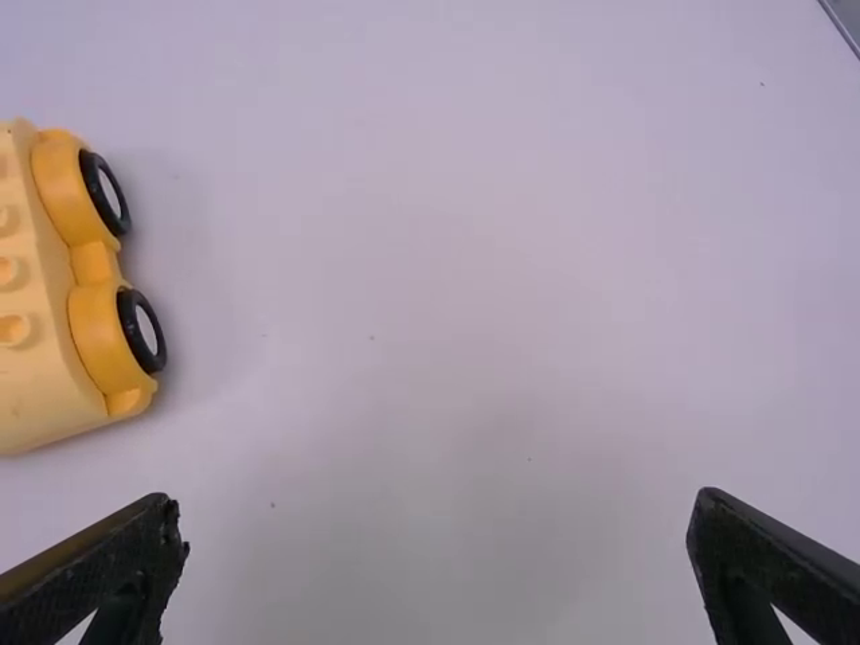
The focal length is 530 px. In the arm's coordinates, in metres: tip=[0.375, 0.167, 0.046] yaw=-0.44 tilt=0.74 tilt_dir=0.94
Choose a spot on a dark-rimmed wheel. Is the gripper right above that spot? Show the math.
Dark-rimmed wheel: pixel (144, 336)
Where the gripper would land: (395, 500)
Offset right in the picture: about -0.074 m
Offset up in the picture: about 0.047 m
Picture right, in the arm's axes = (cos(yaw), sin(yaw)) = (cos(-0.44), sin(-0.44)) = (0.905, -0.426)
Picture up, in the arm's axes = (-sin(yaw), cos(yaw)) = (0.426, 0.905)
Move = offset right * picture right + offset up * picture up = -0.074 * (0.905, -0.426) + 0.047 * (0.426, 0.905) = (-0.047, 0.074) m
Goal = tip + move = (0.375, 0.167) + (-0.047, 0.074) = (0.328, 0.241) m
Distance to move = sqrt((-0.047)^2 + 0.074^2) = 0.088 m
Lined up (within 0.02 m)? 0.088 >= 0.02, so no
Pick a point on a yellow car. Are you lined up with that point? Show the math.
Yellow car: pixel (82, 339)
Where the gripper would land: (395, 500)
Offset right in the picture: about -0.085 m
Offset up in the picture: about 0.043 m
Picture right, in the arm's axes = (cos(yaw), sin(yaw)) = (cos(-0.44), sin(-0.44)) = (0.905, -0.426)
Picture up, in the arm's axes = (-sin(yaw), cos(yaw)) = (0.426, 0.905)
Move = offset right * picture right + offset up * picture up = -0.085 * (0.905, -0.426) + 0.043 * (0.426, 0.905) = (-0.059, 0.075) m
Goal = tip + move = (0.375, 0.167) + (-0.059, 0.075) = (0.316, 0.242) m
Distance to move = sqrt((-0.059)^2 + 0.075^2) = 0.095 m
Lined up (within 0.02 m)? 0.095 >= 0.02, so no
